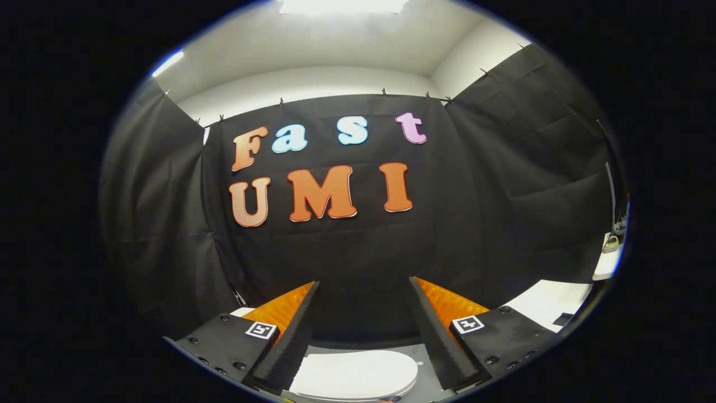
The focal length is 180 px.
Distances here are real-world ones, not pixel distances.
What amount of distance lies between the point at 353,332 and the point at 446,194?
1.200 m

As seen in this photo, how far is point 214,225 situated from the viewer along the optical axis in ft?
3.063

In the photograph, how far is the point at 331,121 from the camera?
1139mm

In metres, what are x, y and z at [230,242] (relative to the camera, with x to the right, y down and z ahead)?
(-0.886, 0.254, 0.974)

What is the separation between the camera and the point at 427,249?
1011 millimetres

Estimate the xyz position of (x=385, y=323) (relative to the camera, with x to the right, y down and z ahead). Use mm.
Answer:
(142, 833, 938)

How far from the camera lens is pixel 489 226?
1008mm

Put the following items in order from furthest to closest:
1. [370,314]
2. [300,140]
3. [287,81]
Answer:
[287,81] > [300,140] > [370,314]

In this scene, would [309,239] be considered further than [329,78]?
No

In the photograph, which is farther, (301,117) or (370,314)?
(301,117)

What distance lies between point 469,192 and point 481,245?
1.370 feet

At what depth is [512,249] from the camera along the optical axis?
0.852 metres

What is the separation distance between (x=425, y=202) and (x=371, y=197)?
335mm

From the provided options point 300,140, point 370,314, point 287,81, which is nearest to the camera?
point 370,314

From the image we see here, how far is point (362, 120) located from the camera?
1.158 metres

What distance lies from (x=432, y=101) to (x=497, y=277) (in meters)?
1.703

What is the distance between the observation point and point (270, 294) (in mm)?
950

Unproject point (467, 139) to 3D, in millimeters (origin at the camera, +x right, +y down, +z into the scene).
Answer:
(804, -619, 1156)

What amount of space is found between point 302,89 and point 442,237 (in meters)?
1.905

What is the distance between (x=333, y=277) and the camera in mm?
961

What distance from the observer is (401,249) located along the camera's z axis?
100.1 cm

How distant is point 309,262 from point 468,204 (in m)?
1.072

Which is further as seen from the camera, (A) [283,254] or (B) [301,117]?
(B) [301,117]
